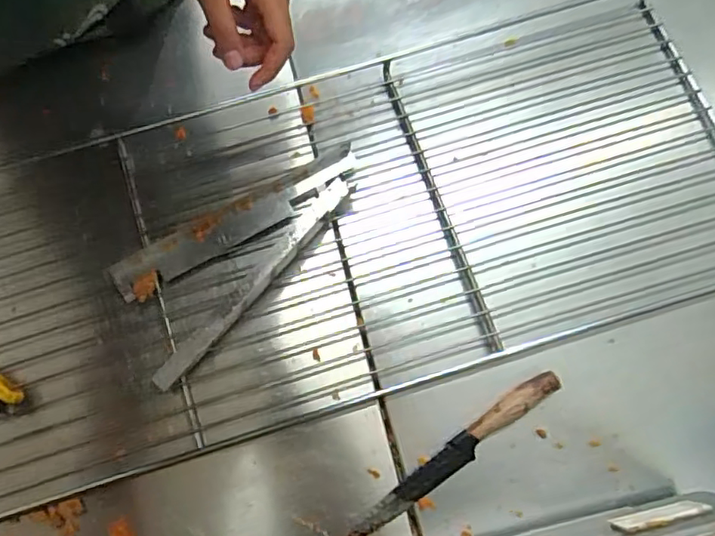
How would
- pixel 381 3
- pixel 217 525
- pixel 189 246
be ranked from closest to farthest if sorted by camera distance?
pixel 217 525
pixel 189 246
pixel 381 3

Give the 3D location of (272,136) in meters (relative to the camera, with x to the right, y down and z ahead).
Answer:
(-0.083, -0.129, 0.577)

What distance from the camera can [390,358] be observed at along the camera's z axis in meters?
0.53

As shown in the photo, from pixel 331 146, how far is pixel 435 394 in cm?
25.0

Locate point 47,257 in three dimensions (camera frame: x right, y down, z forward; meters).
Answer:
(-0.302, -0.010, 0.554)

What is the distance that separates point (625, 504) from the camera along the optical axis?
50.3 cm

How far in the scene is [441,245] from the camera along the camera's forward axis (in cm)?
56.6

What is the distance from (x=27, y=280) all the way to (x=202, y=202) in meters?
0.19

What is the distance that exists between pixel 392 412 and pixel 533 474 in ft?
0.41

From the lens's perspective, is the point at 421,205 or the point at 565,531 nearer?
the point at 565,531

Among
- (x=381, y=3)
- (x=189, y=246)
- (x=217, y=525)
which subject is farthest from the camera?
(x=381, y=3)

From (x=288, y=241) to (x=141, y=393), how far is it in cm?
18.7

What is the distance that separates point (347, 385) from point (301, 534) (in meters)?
0.13

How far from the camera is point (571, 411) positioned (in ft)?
1.74

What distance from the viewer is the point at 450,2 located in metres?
0.62

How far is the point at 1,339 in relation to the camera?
1.688ft

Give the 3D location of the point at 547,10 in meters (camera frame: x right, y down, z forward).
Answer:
(0.195, -0.267, 0.637)

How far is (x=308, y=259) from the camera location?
0.54 meters

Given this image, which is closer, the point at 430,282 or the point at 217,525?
the point at 217,525

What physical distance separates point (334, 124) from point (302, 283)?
164mm

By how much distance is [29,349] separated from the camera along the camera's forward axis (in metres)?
0.52

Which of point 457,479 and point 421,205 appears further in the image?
point 421,205

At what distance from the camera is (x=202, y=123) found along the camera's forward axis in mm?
572
